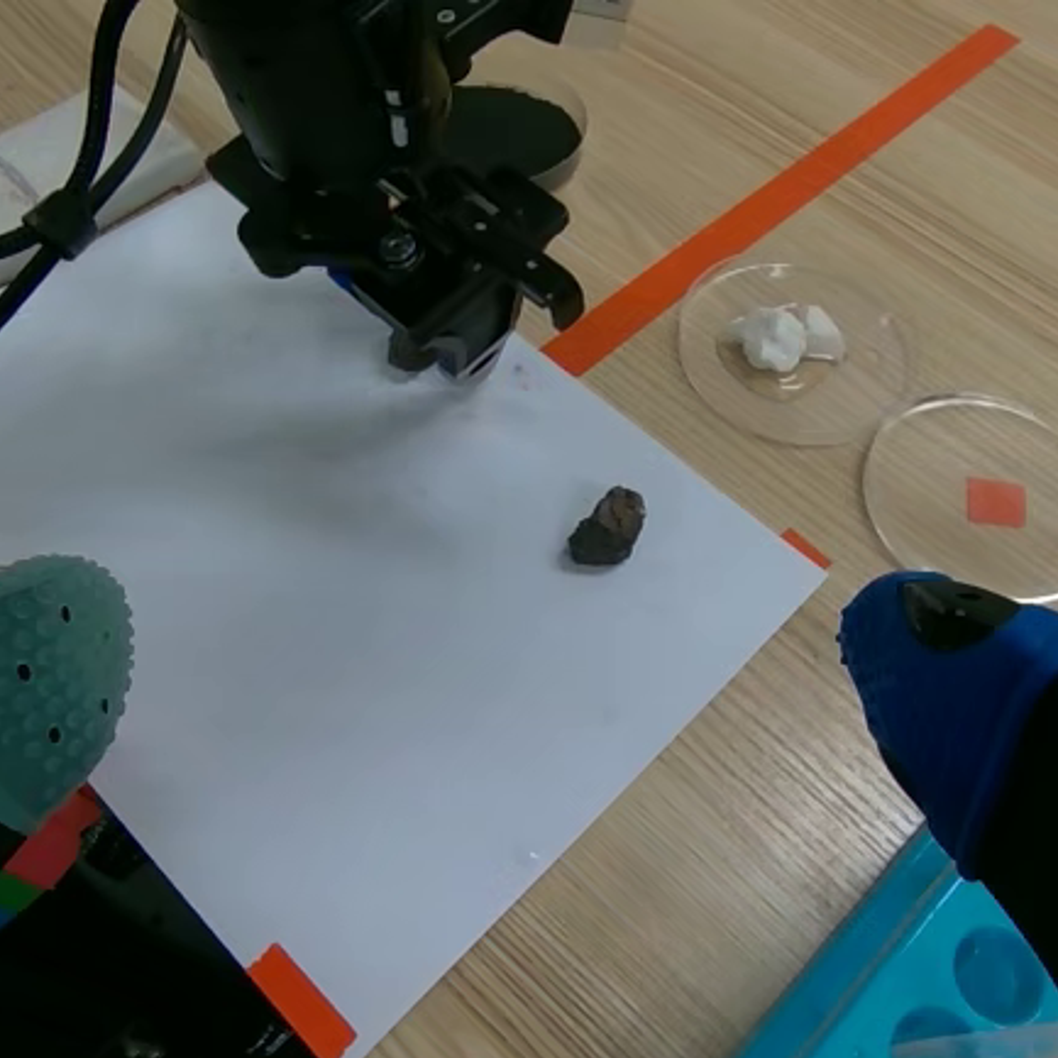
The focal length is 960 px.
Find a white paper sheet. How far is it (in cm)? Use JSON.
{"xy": [387, 702], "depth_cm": 29.4}
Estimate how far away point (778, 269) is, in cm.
39.1
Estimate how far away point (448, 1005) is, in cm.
25.4
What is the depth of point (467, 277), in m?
0.282
